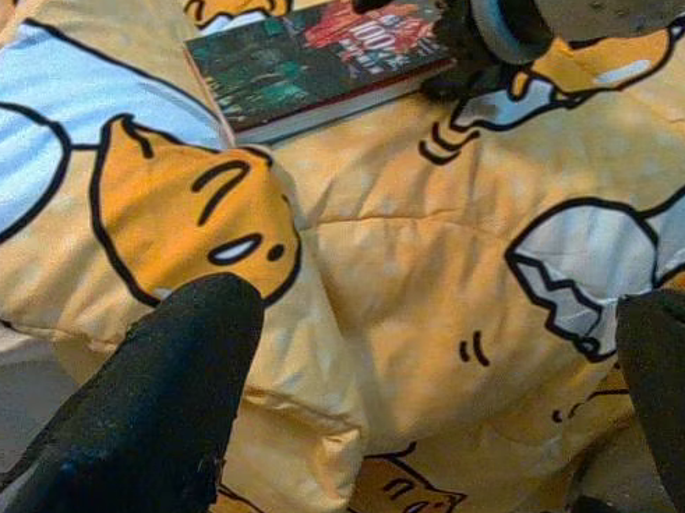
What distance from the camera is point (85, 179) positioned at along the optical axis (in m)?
0.341

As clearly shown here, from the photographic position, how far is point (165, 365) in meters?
0.071

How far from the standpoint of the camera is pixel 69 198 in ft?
1.106

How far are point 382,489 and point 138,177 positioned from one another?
366 millimetres

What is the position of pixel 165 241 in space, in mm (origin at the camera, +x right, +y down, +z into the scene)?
(-99, -8, 329)

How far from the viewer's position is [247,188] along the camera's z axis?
342mm

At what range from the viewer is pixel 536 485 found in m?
0.512

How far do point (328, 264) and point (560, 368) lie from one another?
183mm

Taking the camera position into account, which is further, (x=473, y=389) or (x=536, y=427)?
(x=536, y=427)

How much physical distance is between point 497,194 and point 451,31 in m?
0.109

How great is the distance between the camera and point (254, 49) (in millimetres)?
445

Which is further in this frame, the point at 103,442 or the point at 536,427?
the point at 536,427

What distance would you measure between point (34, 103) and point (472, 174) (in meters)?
0.281

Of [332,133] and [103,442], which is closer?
[103,442]

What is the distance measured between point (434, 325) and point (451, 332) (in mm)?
12

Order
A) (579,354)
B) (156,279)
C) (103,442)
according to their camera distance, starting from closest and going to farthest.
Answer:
1. (103,442)
2. (156,279)
3. (579,354)

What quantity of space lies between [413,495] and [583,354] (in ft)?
0.807

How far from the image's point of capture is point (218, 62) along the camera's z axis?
1.434 feet

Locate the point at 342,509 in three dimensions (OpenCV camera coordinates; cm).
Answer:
(0.1, 16.5, 36.7)

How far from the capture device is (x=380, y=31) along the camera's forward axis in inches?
17.49

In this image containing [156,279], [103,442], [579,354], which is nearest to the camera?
[103,442]

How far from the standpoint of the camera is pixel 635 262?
0.362 m

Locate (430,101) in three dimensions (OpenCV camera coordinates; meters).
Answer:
(0.064, -0.112, 0.402)
